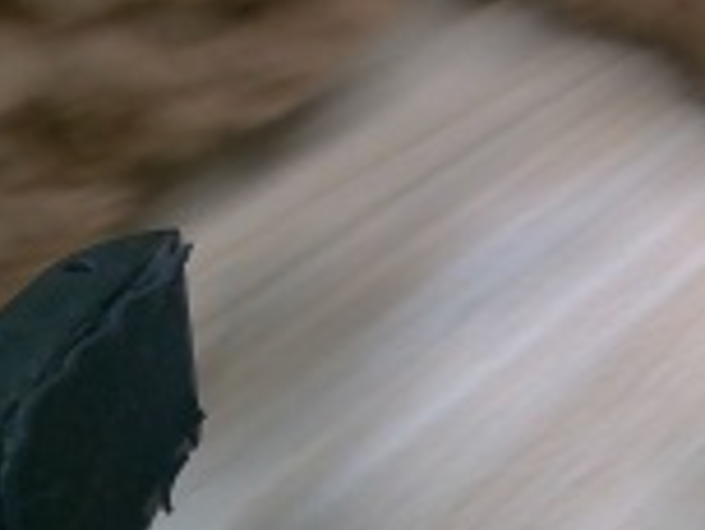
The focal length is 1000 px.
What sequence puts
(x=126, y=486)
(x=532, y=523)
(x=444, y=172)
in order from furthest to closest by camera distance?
(x=444, y=172) > (x=532, y=523) > (x=126, y=486)

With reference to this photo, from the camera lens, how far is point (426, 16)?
0.501 feet

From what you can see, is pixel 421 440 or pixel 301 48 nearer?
pixel 421 440

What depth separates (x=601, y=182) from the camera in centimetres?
13.7

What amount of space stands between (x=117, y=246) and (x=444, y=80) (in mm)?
69

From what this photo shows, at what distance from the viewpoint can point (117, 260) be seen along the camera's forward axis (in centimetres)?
8.9

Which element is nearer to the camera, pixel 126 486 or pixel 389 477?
pixel 126 486

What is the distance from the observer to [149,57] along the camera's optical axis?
0.14 meters

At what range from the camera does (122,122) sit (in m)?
0.14

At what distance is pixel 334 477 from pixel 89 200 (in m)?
0.05

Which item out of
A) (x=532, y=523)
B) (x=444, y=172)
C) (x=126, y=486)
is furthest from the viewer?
(x=444, y=172)

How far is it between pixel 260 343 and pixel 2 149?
0.04 meters

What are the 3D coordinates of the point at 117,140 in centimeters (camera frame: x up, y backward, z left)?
(1.7, -14.1, 3.1)

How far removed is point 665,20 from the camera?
0.483ft

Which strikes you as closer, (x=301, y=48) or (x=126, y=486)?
(x=126, y=486)

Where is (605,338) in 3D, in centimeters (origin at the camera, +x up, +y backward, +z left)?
(-0.9, -12.6, -3.3)

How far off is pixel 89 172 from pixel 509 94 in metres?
0.06

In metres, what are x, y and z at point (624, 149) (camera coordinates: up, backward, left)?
(0.016, -0.139, -0.039)

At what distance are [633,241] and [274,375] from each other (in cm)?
5.1

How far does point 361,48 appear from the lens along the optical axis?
5.90 inches

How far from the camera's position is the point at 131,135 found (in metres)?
0.14

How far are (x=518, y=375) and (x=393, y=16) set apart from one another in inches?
2.39

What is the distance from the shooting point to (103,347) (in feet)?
0.26
